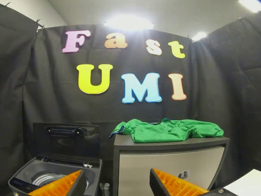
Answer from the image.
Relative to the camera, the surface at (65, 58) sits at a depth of 109.5 cm.
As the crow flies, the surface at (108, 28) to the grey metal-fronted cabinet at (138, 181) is 153.2 cm.
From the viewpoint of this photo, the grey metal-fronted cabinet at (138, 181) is 34.2 cm away.
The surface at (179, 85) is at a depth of 130.4 cm.
